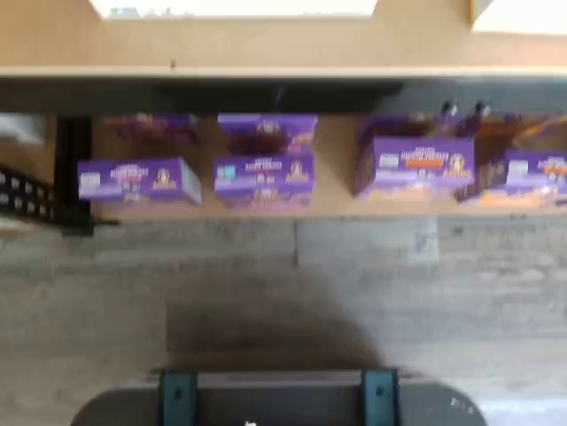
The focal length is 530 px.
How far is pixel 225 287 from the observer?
0.992m

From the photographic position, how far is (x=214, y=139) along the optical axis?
0.944 metres

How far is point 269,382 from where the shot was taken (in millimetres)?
661

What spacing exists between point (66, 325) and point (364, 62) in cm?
87.3

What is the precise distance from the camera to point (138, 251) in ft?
3.273

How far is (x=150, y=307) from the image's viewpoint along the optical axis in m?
0.987

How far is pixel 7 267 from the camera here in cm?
99.0

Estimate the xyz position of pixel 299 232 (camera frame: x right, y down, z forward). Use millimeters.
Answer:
(15, 18, 1006)

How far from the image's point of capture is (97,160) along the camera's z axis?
939 mm

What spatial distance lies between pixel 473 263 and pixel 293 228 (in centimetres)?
34.2

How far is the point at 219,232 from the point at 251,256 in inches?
2.93

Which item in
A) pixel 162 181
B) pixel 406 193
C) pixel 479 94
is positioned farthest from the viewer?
pixel 406 193

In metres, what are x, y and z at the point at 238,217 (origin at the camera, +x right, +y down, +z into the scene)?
(-0.092, -0.009, 0.940)

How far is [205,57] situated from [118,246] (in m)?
0.780

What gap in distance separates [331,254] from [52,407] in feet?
1.882

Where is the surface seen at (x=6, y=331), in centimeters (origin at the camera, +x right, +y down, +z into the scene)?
(-51.7, 19.7, 97.8)

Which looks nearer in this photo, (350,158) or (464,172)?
(464,172)

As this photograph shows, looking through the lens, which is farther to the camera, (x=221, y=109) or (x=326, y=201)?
(x=326, y=201)

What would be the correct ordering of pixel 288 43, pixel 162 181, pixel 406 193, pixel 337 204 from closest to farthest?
pixel 288 43 < pixel 162 181 < pixel 406 193 < pixel 337 204

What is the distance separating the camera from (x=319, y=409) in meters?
0.650

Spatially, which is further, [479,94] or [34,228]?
[34,228]

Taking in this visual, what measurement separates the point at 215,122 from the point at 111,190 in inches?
11.14

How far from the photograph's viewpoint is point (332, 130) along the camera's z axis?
0.954 meters
